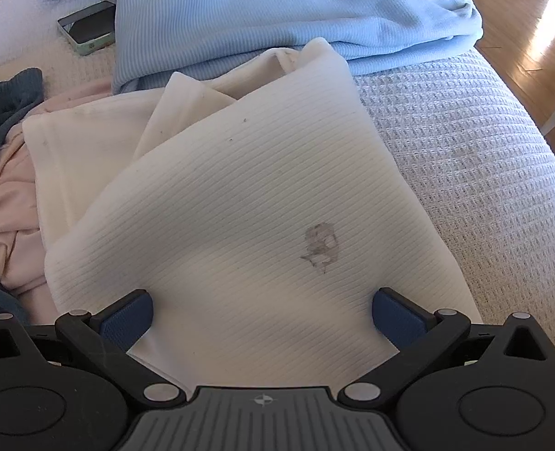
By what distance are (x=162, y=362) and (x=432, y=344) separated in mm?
115

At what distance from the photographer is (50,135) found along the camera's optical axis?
16.6 cm

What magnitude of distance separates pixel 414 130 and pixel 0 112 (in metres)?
0.33

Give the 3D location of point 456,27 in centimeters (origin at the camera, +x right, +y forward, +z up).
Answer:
(14.8, 21.8, 15.8)

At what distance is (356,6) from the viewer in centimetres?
22.2

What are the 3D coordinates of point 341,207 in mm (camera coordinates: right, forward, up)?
(29, 154, 8)

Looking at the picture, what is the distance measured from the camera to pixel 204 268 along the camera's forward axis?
141 millimetres

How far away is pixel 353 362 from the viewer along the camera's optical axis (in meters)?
0.14

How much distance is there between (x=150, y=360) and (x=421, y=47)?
285 mm

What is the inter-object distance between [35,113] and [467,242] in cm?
31.9

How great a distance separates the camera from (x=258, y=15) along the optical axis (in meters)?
0.20

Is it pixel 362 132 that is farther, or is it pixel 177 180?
pixel 362 132

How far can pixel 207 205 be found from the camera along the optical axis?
137 millimetres

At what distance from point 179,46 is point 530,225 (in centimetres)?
27.1

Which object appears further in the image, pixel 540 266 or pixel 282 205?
pixel 540 266

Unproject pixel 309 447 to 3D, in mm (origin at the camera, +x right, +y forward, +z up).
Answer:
(6, 49, -37)

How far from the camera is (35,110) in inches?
8.13

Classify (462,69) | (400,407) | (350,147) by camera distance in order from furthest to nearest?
(462,69) > (350,147) > (400,407)

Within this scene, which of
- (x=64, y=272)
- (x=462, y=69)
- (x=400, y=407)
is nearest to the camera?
(x=400, y=407)

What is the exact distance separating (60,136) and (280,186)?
13.6 centimetres

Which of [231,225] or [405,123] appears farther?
[405,123]

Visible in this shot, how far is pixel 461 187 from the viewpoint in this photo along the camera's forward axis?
212 mm

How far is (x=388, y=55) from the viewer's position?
234 mm
